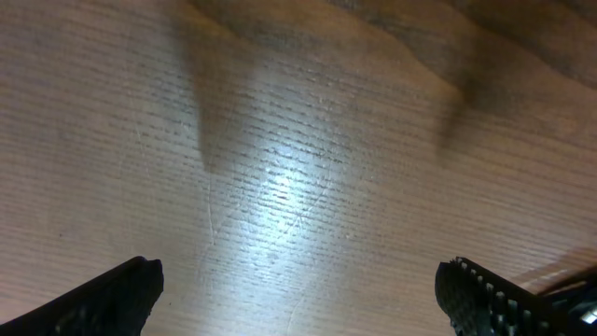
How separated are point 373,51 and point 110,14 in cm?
8.5

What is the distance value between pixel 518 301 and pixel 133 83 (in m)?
0.13

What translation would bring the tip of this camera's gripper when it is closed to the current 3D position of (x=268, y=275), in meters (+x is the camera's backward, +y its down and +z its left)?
(-0.065, 0.023, 0.016)

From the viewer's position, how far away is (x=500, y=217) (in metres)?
0.14

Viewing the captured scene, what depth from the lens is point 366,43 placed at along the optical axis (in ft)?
0.32

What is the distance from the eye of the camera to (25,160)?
0.403ft

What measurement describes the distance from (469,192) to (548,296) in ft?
0.31

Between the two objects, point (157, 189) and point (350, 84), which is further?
point (157, 189)

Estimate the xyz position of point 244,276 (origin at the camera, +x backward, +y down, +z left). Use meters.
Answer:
(-0.161, 0.057, 0.030)

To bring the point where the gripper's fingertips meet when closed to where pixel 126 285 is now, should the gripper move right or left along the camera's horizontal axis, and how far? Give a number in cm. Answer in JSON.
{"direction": "left", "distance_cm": 4.6}

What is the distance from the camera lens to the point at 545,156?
0.12 meters

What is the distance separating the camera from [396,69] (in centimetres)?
10.3

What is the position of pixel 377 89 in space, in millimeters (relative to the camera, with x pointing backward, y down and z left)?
(-107, -28, -27)

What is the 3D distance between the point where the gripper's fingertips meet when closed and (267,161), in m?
0.05

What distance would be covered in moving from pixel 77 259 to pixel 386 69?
17.3cm

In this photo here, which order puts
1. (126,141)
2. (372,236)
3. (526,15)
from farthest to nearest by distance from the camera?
(372,236)
(126,141)
(526,15)

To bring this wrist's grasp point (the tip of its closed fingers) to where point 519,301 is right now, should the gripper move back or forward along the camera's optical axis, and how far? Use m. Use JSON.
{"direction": "back", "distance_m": 0.029}

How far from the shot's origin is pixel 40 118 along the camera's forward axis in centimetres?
11.3

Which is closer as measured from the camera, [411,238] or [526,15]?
[526,15]

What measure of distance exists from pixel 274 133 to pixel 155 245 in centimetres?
8.6

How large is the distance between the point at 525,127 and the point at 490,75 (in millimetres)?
28

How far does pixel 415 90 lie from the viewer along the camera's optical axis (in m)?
0.11

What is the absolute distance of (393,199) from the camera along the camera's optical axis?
13.3 cm

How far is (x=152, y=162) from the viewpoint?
0.405 feet

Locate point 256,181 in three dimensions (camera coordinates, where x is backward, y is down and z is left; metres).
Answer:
(-0.128, 0.005, 0.018)

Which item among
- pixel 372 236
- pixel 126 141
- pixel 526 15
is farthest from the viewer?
pixel 372 236
